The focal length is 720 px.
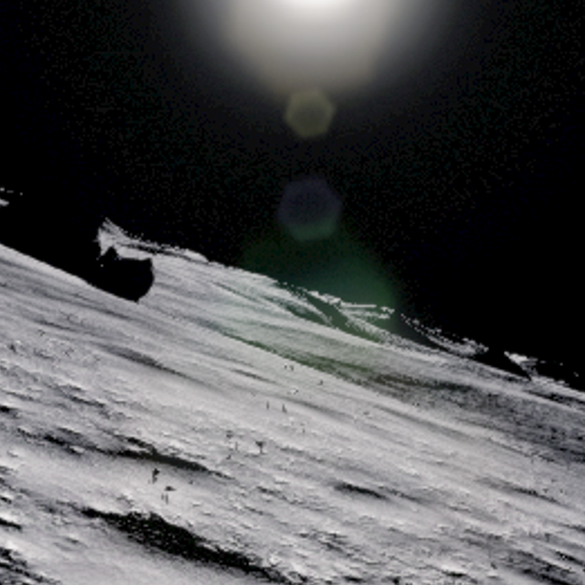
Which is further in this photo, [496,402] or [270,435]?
[496,402]

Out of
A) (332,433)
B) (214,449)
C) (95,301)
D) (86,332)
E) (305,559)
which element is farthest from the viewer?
(95,301)

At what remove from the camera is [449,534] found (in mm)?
4260

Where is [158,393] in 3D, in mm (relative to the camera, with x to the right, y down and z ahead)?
(-990, 696, 5615)

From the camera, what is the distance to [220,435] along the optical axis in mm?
4870

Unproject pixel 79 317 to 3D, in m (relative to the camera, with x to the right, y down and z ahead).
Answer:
(-2.56, 0.22, 8.97)

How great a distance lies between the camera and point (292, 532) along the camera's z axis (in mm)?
3360

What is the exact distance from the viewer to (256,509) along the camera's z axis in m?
3.52

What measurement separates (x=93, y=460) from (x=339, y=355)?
240ft

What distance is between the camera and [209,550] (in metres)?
2.83

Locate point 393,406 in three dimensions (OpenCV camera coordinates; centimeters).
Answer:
(147, 153, 1074)

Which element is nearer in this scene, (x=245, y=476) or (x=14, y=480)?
(x=14, y=480)

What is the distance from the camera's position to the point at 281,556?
3.00 metres

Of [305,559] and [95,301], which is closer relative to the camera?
[305,559]

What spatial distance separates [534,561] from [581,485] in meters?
5.51

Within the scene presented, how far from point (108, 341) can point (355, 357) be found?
70.7 m

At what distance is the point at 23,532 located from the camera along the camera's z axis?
245 cm

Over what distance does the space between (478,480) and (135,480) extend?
3.90 meters

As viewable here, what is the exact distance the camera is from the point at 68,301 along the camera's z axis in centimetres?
1034

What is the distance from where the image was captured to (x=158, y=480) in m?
3.46

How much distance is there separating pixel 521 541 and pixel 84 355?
11.8ft

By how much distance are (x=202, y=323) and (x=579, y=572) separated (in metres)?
63.4

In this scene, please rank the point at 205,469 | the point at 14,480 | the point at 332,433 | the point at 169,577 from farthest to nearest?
the point at 332,433 → the point at 205,469 → the point at 14,480 → the point at 169,577
